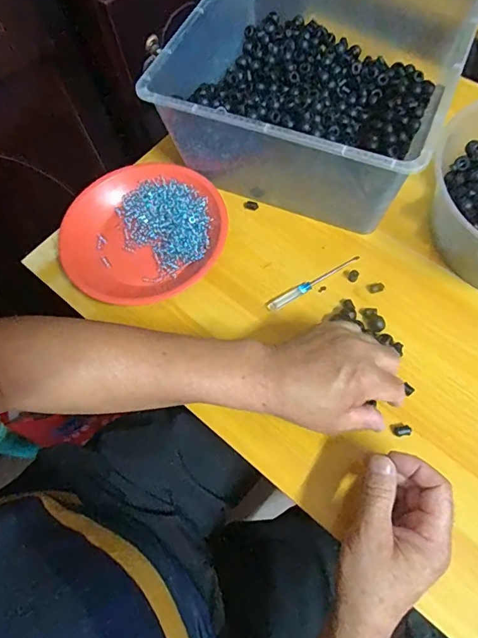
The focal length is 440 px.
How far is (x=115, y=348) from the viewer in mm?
357

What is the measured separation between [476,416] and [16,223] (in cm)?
61.1

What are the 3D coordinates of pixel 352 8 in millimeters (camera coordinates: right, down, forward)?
(153, -419, 572)

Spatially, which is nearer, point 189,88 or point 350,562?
point 350,562

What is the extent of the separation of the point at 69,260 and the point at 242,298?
220 mm

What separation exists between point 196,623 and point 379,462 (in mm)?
238

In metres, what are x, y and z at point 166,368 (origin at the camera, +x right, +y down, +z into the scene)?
(-0.058, 0.039, 0.353)

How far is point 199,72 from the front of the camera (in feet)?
1.757

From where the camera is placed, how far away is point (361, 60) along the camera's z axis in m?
0.609

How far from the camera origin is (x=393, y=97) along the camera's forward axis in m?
0.564

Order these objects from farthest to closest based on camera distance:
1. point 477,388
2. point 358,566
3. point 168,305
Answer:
1. point 168,305
2. point 477,388
3. point 358,566

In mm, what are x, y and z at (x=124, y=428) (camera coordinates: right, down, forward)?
(-131, 125, 515)

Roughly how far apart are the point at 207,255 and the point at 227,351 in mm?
172

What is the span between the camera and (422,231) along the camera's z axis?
0.524 meters

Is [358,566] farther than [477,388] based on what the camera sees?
No

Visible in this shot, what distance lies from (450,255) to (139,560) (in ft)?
1.435

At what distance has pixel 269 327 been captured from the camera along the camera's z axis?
1.622ft

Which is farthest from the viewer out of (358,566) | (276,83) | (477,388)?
(276,83)

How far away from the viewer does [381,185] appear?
436 mm

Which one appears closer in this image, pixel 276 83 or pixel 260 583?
pixel 260 583

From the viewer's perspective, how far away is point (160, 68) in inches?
18.77

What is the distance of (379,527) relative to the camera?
337 mm

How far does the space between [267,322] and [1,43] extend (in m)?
0.407
